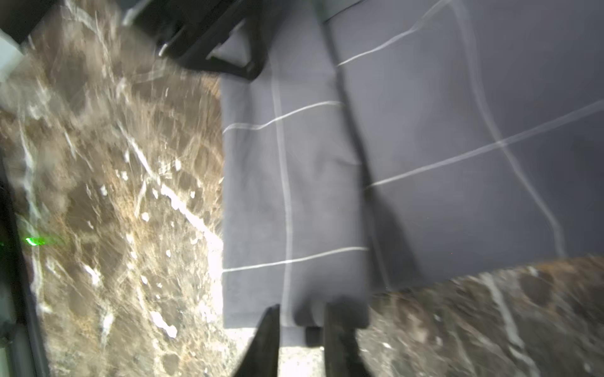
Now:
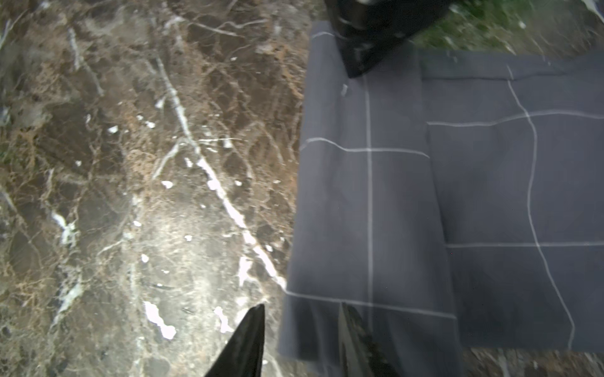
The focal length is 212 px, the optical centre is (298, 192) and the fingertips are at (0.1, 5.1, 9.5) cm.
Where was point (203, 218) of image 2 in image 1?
[175, 235]
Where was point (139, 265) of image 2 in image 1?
[143, 286]
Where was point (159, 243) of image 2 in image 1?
[151, 266]
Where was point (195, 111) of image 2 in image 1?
[150, 152]
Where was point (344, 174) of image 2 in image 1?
[259, 150]
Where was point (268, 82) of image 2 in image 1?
[195, 99]
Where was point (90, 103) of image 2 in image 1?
[88, 180]
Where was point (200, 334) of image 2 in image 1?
[193, 327]
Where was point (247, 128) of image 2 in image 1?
[188, 147]
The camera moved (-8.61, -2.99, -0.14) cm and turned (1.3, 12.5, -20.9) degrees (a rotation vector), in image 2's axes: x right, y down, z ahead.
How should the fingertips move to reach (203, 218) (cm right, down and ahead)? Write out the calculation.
Same point in image 1: (175, 235)
Lens distortion: small
Corrected for the turn = (175, 235) rotated by (-1.3, -12.5, 20.9) degrees = (93, 183)
Shift in x = 93 - 203 = -110 px
Pixels from centre = 93 - 298 = -205 px
Depth = (focal length * move right - pixels from centre * move ahead) / shift = (212 * (-8.61) - (-205) * (-0.14)) / (-110) = (-1825.32 - 28.7) / (-110) = -1854.02 / (-110) = 16.9 cm
Right of the camera ~ -7.6 cm
Down from the camera ~ 1.9 cm
Offset = (right, down, depth) - fingertips = (-7.6, 1.9, 16.9) - (0.1, 5.1, 9.5) = (-7.7, -3.2, 7.4) cm
Between the fingers? no
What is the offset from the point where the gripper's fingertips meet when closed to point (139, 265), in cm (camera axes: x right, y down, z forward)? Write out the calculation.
Same point in image 1: (143, 286)
Lens distortion: small
Corrected for the turn = (143, 286) rotated by (-1.3, -12.5, 20.9) degrees = (22, 228)
Shift in x = 22 - 139 = -117 px
Pixels from centre = 22 - 298 = -276 px
Depth = (focal length * move right - pixels from centre * move ahead) / shift = (212 * (-8.61) - (-276) * (-0.14)) / (-117) = (-1825.32 - 38.64) / (-117) = -1863.96 / (-117) = 15.9 cm
Right of the camera ~ -11.9 cm
Down from the camera ~ 5.1 cm
Offset = (right, down, depth) - fingertips = (-11.9, 5.1, 15.9) - (0.1, 5.1, 9.5) = (-12.0, 0.0, 6.4) cm
Between the fingers? no
